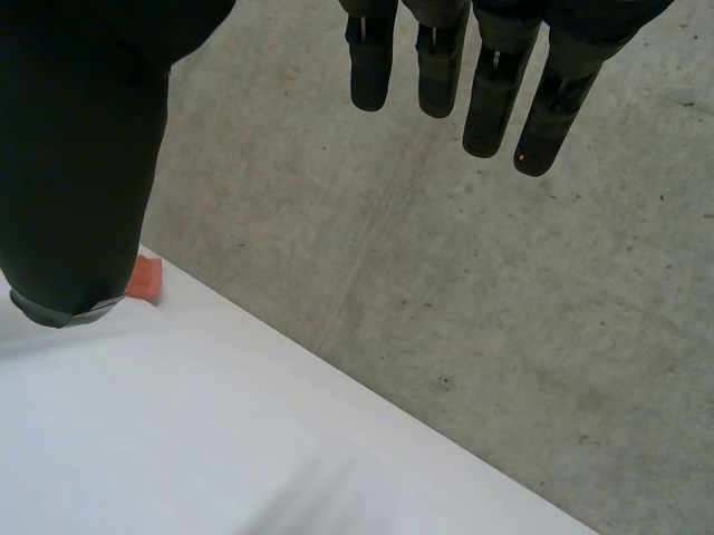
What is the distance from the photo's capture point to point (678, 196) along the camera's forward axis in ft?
1.86

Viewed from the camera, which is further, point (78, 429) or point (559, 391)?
point (559, 391)

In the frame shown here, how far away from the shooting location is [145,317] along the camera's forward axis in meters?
0.59

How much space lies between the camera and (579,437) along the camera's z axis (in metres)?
0.61

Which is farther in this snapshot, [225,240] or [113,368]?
[225,240]

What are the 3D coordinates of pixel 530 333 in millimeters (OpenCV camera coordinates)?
(256, 101, 632)

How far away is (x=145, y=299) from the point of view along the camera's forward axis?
2.085 ft

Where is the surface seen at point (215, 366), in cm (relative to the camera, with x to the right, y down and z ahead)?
(-17.4, 13.0, 55.7)

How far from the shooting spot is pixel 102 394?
413mm

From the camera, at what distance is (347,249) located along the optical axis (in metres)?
0.72

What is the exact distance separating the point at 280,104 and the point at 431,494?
2.093 ft

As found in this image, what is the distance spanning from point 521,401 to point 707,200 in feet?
1.18

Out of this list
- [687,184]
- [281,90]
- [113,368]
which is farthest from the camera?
[281,90]

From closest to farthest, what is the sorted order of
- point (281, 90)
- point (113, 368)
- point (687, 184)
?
point (113, 368) → point (687, 184) → point (281, 90)

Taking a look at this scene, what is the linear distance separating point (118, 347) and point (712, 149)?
76.4 cm

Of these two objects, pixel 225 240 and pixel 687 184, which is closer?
pixel 687 184

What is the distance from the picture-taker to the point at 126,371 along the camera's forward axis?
0.46 m

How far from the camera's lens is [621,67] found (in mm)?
586

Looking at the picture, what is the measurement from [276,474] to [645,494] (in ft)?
1.67

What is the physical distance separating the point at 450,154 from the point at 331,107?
0.702ft

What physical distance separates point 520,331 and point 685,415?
0.23 metres

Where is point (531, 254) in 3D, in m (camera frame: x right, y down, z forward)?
(0.256, -0.013, 0.629)

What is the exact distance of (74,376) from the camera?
0.42m
